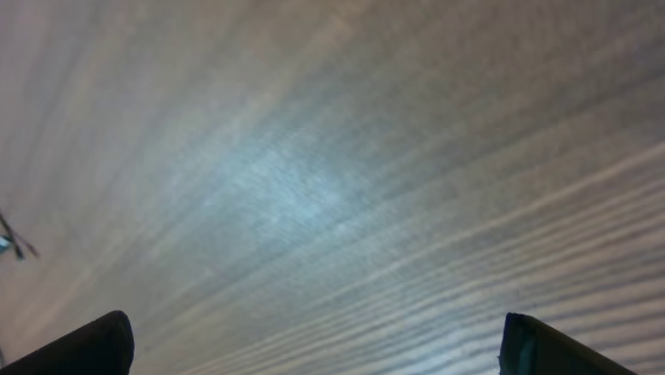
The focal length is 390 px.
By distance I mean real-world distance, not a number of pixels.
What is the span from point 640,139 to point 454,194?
7.7 cm

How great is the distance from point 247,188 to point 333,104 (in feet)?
0.288

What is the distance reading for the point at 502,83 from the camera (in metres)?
0.176

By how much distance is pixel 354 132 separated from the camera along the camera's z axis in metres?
0.217

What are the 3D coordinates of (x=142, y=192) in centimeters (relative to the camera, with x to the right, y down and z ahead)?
(-16.1, 0.4, 32.6)

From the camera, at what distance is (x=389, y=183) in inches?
8.41

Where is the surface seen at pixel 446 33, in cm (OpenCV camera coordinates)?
(5.3, -7.2, 18.3)

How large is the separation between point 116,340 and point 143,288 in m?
0.306

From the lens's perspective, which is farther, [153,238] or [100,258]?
[100,258]

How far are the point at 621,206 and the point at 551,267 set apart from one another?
0.039 meters

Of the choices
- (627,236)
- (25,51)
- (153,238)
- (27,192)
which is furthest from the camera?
(27,192)

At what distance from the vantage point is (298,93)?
0.229m

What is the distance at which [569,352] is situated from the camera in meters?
0.074

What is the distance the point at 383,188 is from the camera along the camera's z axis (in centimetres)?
21.6

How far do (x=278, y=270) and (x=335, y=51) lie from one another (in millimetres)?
148

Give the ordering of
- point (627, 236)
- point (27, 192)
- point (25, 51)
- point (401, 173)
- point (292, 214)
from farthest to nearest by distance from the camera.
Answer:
point (27, 192)
point (25, 51)
point (292, 214)
point (401, 173)
point (627, 236)

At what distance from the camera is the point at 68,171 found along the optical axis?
0.380 metres

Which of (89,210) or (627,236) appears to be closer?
(627,236)

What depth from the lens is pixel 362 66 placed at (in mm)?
206

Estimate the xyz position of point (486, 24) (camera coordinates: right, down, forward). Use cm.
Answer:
(6.8, -7.2, 17.4)

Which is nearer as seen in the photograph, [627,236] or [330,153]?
[627,236]

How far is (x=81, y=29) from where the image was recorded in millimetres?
319
